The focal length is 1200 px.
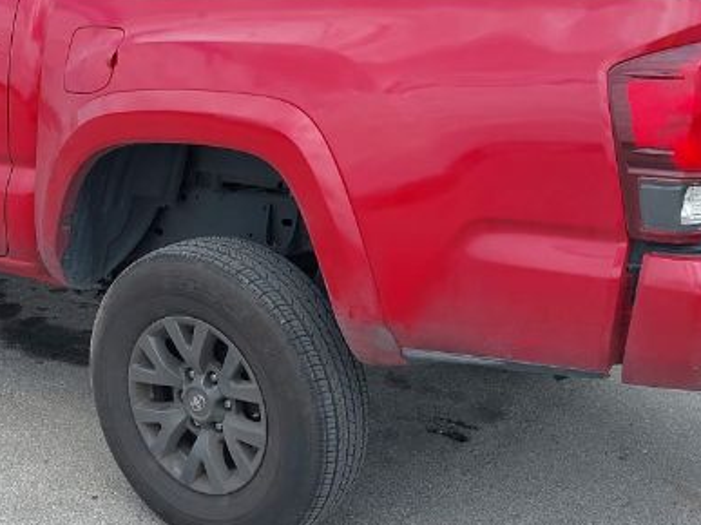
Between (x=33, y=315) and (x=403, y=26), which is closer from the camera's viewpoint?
(x=403, y=26)

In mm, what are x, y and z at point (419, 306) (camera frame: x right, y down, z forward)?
(154, 100, 2769)

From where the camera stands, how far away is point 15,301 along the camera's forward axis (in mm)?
5087

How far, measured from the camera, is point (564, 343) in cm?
264

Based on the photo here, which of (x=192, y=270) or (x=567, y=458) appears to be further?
(x=567, y=458)

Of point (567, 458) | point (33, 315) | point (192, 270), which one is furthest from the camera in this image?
point (33, 315)

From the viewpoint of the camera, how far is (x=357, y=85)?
2721 mm

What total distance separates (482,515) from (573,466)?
0.46 m

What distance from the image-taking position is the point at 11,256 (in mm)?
3595

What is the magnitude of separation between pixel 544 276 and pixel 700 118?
45cm

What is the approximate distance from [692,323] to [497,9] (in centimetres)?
76

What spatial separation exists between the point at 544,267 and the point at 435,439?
1448 millimetres

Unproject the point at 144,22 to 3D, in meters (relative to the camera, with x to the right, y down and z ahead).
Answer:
(-0.54, -0.63, 3.10)

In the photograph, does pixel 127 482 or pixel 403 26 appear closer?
pixel 403 26

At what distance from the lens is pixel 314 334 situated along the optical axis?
9.60 feet

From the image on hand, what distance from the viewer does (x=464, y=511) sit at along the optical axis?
3474 millimetres

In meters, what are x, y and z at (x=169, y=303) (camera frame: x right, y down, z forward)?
(-0.47, 0.11, 3.09)

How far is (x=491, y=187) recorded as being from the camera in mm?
2609

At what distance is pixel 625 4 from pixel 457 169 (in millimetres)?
483

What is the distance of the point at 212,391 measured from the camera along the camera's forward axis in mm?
3094

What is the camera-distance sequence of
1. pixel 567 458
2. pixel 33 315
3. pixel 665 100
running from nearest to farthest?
pixel 665 100 → pixel 567 458 → pixel 33 315

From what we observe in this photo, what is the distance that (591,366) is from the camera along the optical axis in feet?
8.65

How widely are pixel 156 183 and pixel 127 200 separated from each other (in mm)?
144
